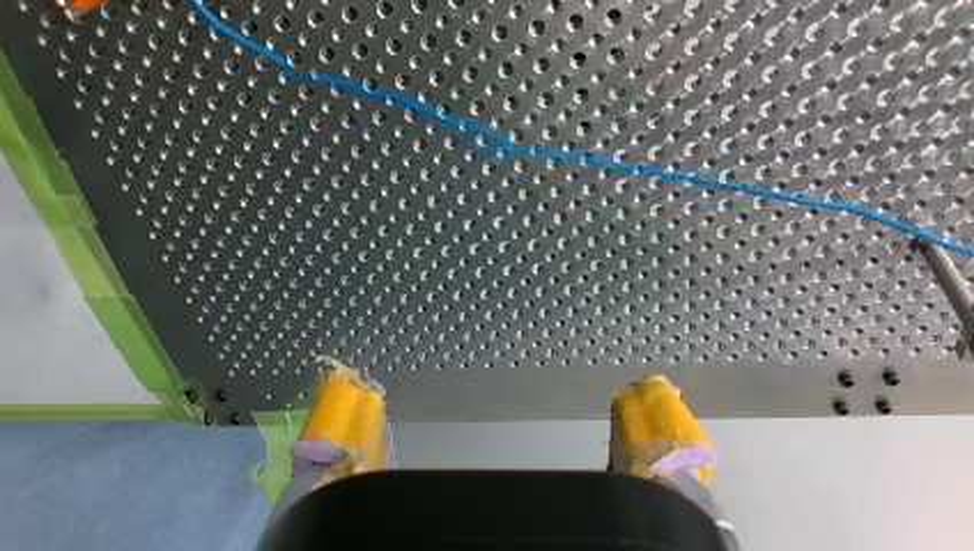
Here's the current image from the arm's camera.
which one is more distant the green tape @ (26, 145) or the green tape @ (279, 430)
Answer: The green tape @ (279, 430)
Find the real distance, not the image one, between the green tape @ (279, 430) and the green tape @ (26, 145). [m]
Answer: 0.299 metres
